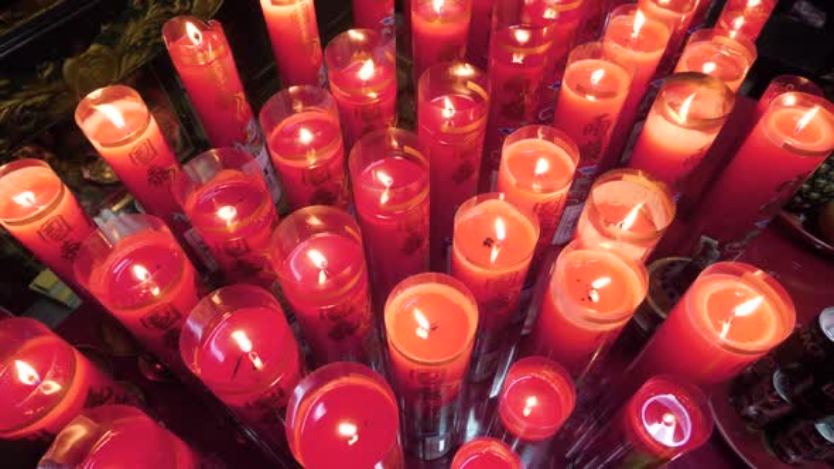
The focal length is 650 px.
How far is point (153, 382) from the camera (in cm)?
60.0
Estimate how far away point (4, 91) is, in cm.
62.6
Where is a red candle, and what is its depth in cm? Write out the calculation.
Position in the image: (451, 143)
Opposite edges: (443, 270), (457, 62)
Span in pixels = sqrt((457 - 443)^2 + (270 - 62)^2) = 208 px
True span ≈ 19.0 cm
Distance from the camera = focal length * true span / span in pixels = 650 * 19.0 / 208 = 59.4 cm
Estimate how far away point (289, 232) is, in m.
0.519
